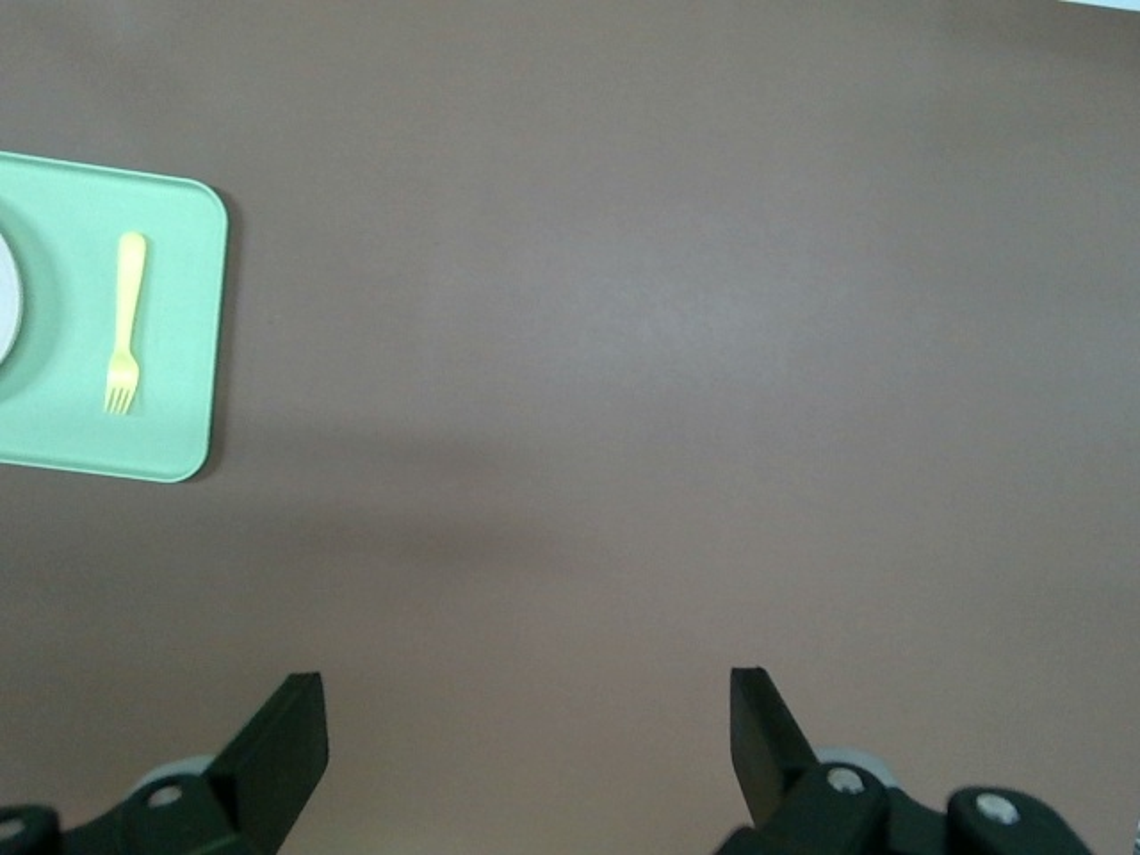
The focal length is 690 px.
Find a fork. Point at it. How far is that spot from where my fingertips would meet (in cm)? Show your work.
Where the fingertips would meet: at (529, 681), depth ~ 16.4 cm
Fork: at (125, 321), depth ~ 60.0 cm
Forward = object depth - fingertip depth = 60.0 - 16.4 = 43.6 cm
Right of the fingertips ~ -38.3 cm
Down from the fingertips ~ -15.5 cm
Straight-line distance = sqrt(forward**2 + right**2 + down**2) = sqrt(43.6**2 + (-38.3)**2 + (-15.5)**2) = 60.1 cm
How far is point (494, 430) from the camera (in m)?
0.62
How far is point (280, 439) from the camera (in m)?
0.62
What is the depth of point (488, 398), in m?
0.62
